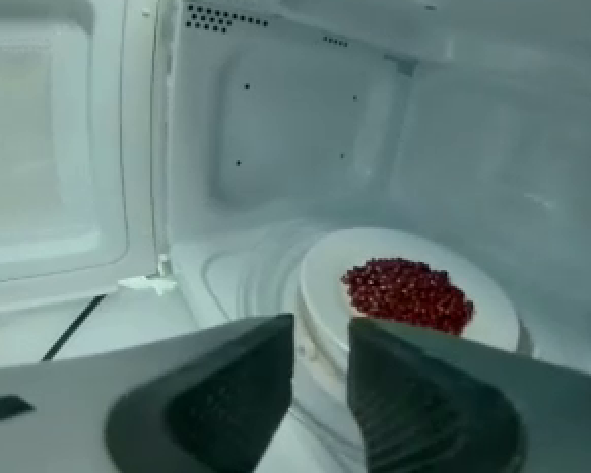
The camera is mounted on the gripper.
(1) What's the depth to the white plate at pixel (348,258)?
Solution: 23.5 cm.
(2) What is the depth value of pixel (263,65)?
Solution: Its depth is about 20.5 cm.
(3) Say which is more distant from the camera: pixel (455,147) or pixel (561,169).
Solution: My answer is pixel (455,147).
